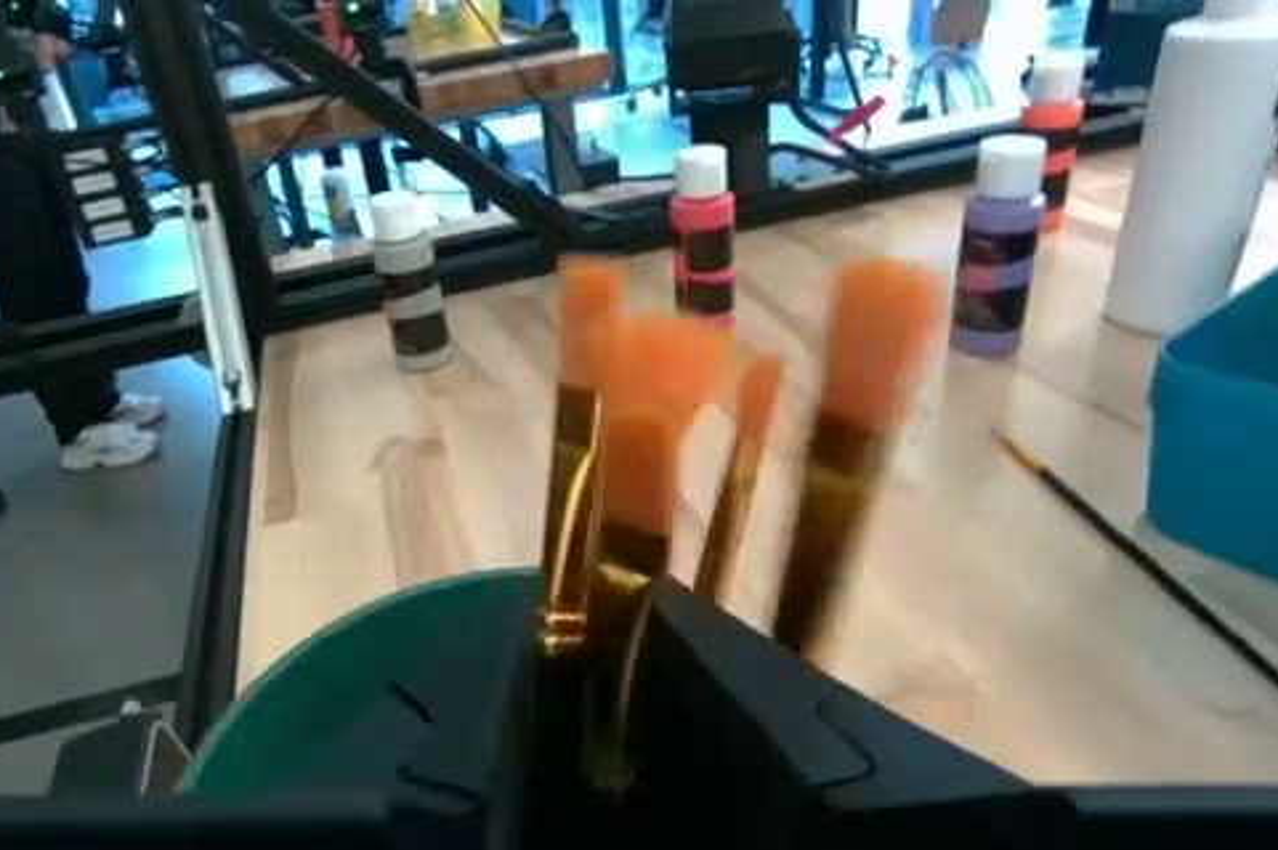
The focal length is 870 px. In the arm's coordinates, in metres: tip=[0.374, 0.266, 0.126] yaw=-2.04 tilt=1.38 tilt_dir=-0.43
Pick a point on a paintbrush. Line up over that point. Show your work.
Paintbrush: at (838, 476)
Going straight down, the gripper lands at: (602, 617)
Gap right in the picture ~ 0.030 m
Gap up in the picture ~ 0.002 m
Picture right, in the arm's axes = (cos(yaw), sin(yaw)) = (cos(-2.04), sin(-2.04)) = (-0.452, -0.892)
Picture up, in the arm's axes = (-sin(yaw), cos(yaw)) = (0.892, -0.452)
Move = gap right * picture right + gap up * picture up = 0.030 * (-0.452, -0.892) + 0.002 * (0.892, -0.452) = (-0.012, -0.028) m
New position = tip + move = (0.374, 0.266) + (-0.012, -0.028) = (0.362, 0.238) m
Length of the move = sqrt((-0.012)**2 + (-0.028)**2) = 0.030 m
Lined up before the move (within 0.02 m)? 0.030 >= 0.02, so no
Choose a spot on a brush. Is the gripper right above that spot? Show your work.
Brush: at (1021, 455)
Going straight down, the gripper lands at: (602, 617)
Gap right in the picture ~ 0.167 m
Gap up in the picture ~ 0.221 m
Picture right, in the arm's axes = (cos(yaw), sin(yaw)) = (cos(-2.04), sin(-2.04)) = (-0.452, -0.892)
Picture up, in the arm's axes = (-sin(yaw), cos(yaw)) = (0.892, -0.452)
Move = gap right * picture right + gap up * picture up = 0.167 * (-0.452, -0.892) + 0.221 * (0.892, -0.452) = (0.122, -0.249) m
New position = tip + move = (0.374, 0.266) + (0.122, -0.249) = (0.496, 0.017) m
Length of the move = sqrt(0.122**2 + (-0.249)**2) = 0.277 m
Lined up (within 0.02 m)? 0.277 >= 0.02, so no
